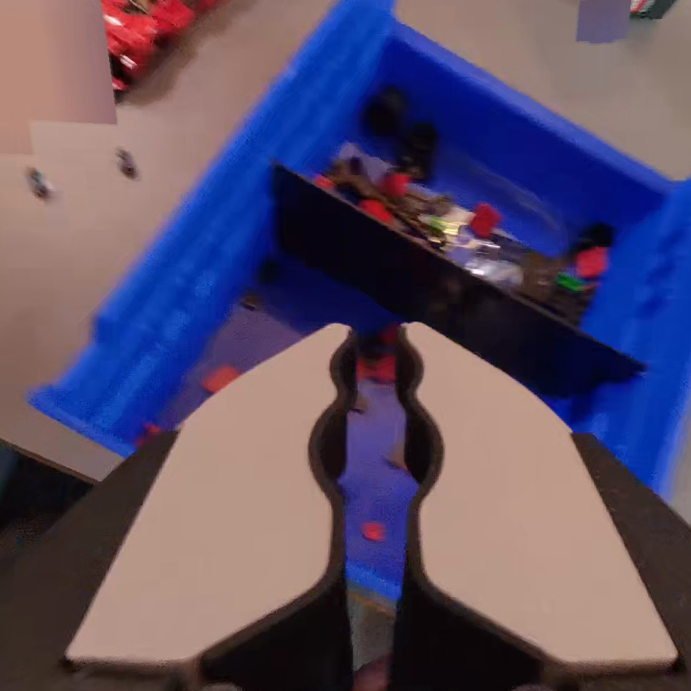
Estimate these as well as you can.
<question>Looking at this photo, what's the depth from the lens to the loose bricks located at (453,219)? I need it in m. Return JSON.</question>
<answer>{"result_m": 0.38}</answer>
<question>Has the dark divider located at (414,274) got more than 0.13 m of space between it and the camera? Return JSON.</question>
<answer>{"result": true}</answer>
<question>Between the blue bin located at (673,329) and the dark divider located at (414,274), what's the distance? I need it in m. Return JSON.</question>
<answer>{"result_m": 0.12}</answer>
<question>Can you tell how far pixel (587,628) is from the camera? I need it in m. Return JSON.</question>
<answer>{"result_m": 0.06}</answer>
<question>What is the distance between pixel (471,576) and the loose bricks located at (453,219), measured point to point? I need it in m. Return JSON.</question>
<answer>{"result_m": 0.33}</answer>
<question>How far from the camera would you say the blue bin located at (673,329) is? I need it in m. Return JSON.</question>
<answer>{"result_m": 0.27}</answer>
